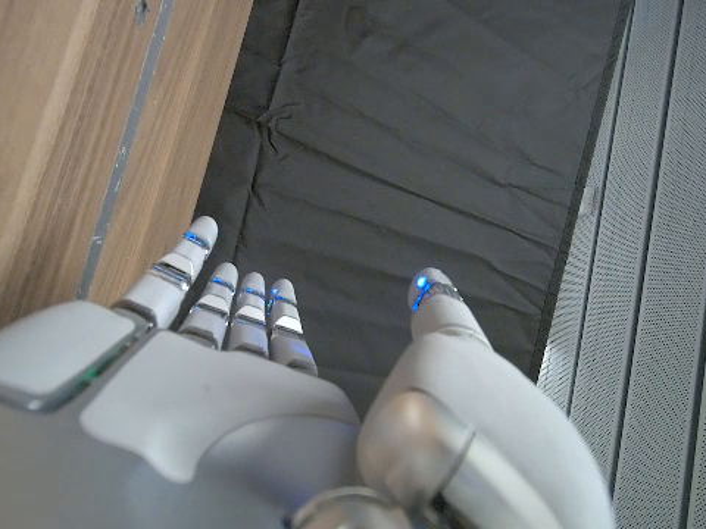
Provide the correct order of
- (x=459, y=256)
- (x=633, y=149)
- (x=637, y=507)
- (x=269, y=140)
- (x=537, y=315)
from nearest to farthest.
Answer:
1. (x=269, y=140)
2. (x=459, y=256)
3. (x=537, y=315)
4. (x=637, y=507)
5. (x=633, y=149)

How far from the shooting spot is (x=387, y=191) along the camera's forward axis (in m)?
0.713

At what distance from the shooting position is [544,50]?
2.804 ft

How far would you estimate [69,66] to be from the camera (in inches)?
5.80

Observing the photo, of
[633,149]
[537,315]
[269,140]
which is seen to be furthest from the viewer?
[633,149]

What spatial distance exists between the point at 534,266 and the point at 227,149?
74.6 centimetres

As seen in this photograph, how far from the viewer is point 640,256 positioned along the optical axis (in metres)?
1.422

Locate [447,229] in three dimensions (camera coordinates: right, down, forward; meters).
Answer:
(0.207, -0.071, 0.769)

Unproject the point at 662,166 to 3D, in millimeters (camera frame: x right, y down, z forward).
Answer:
(1176, -346, 1436)

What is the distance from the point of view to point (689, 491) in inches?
44.73

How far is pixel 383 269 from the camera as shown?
2.319 feet

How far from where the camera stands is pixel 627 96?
1628mm

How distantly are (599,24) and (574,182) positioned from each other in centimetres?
36.2

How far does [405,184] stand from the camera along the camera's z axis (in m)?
0.730

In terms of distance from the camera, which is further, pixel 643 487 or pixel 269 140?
pixel 643 487

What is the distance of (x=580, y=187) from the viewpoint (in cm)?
89.2

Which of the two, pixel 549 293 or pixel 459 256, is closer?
pixel 459 256

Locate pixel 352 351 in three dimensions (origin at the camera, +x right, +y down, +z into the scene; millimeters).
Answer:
(-6, 169, 678)

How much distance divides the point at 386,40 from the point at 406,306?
0.523 metres

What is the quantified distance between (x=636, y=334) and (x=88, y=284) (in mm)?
1705

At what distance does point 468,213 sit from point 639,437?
1105mm

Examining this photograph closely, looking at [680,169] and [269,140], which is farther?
[680,169]

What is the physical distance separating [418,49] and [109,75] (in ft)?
2.316
